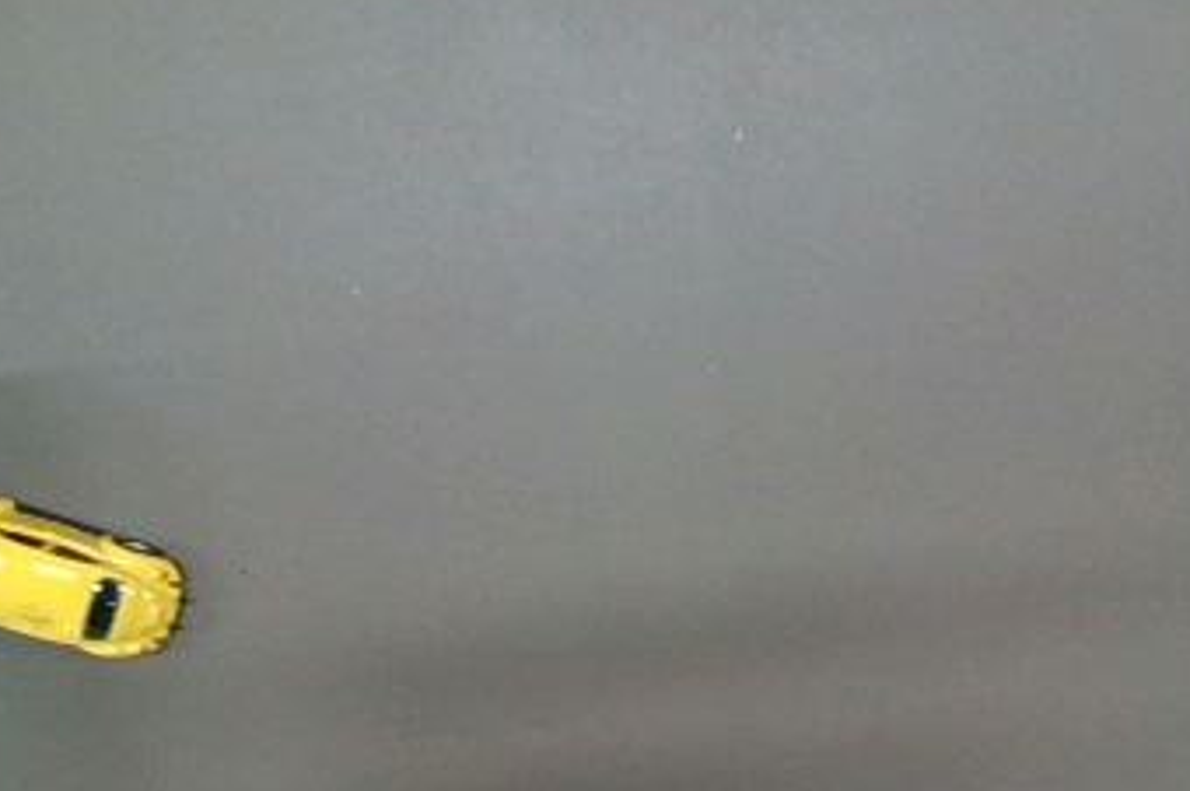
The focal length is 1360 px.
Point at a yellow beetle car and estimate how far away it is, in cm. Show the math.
Position in the image: (47, 575)
Endpoints: (28, 635), (67, 519)
Apparent span = sqrt((67 - 28)**2 + (635 - 519)**2) = 122 px
Real span ~ 4.7 cm
Depth = focal length * real span / apparent span = 1360 * 4.7 / 122 = 52.4 cm
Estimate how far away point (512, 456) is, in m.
0.55
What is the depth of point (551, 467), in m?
0.55
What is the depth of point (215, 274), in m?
0.54
